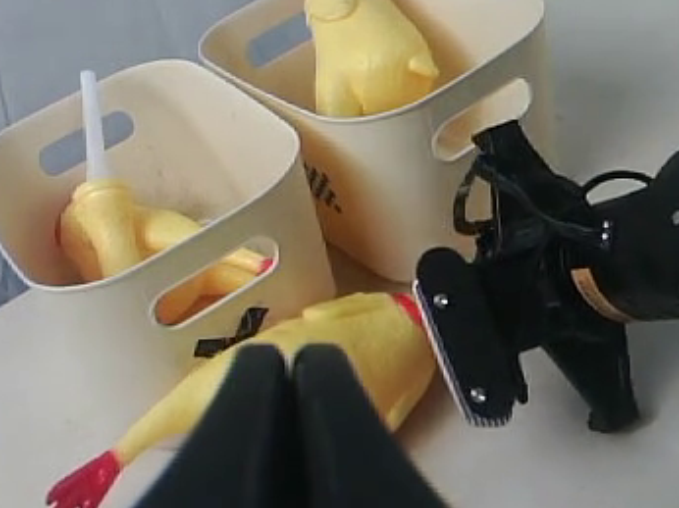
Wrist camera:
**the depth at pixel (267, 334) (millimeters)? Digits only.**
540

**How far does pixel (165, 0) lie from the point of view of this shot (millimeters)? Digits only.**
888

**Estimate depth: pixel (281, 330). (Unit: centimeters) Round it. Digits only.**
54

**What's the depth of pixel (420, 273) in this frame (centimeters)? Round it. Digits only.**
47

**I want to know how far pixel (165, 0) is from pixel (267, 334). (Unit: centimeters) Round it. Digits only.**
47

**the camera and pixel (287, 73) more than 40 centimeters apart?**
yep

